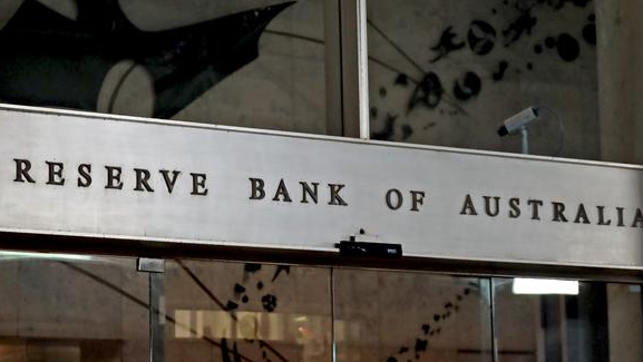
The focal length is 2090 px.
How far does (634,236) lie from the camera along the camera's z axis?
14.4 m

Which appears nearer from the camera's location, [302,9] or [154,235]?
[154,235]

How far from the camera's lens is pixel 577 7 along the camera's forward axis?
15.9 meters

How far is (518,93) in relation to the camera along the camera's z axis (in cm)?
1586

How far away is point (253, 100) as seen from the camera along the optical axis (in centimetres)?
1467

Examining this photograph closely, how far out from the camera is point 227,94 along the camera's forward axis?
14617 mm

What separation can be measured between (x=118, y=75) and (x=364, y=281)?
2186mm

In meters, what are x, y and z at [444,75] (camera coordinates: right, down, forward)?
(0.92, -0.80, 15.67)

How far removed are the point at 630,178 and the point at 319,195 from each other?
2.52 metres

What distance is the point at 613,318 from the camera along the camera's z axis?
14892 millimetres

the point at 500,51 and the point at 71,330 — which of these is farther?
the point at 500,51

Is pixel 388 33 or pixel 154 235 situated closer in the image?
pixel 154 235

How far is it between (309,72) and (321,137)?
5.95 feet

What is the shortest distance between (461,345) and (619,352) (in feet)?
3.83

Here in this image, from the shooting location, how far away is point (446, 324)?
14.6 metres

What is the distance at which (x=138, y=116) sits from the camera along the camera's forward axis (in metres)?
13.9

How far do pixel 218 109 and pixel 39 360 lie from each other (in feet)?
8.91

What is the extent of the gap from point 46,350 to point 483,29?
4915mm

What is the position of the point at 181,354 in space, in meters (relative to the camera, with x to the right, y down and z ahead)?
(-0.90, 1.11, 13.34)

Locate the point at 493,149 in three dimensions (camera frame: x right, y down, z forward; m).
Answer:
(1.26, -0.23, 15.35)

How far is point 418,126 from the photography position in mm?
15237
